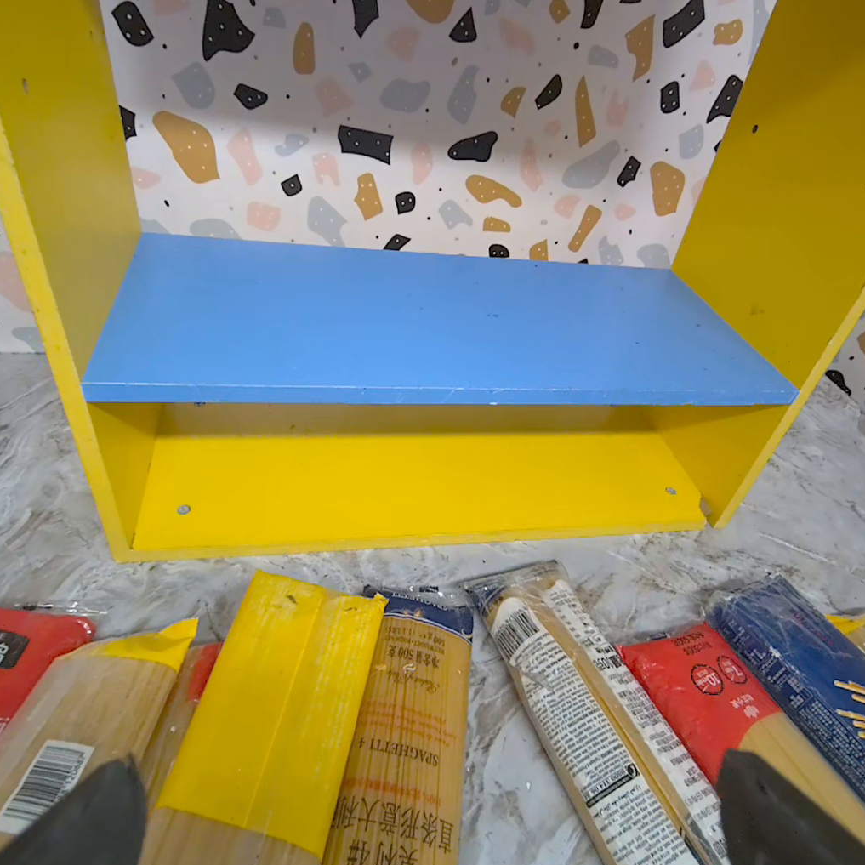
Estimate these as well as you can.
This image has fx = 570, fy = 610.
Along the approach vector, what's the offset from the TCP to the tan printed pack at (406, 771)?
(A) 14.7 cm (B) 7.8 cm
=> A
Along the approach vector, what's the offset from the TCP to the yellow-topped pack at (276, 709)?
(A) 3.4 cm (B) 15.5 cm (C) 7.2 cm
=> B
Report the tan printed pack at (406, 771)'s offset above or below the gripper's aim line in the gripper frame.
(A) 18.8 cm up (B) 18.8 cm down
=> B
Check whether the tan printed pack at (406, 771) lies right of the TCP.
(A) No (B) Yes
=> A
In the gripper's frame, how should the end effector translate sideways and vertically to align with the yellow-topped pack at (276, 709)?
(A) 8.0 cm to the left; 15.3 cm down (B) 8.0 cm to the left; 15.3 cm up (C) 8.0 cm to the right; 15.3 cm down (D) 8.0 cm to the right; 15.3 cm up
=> A
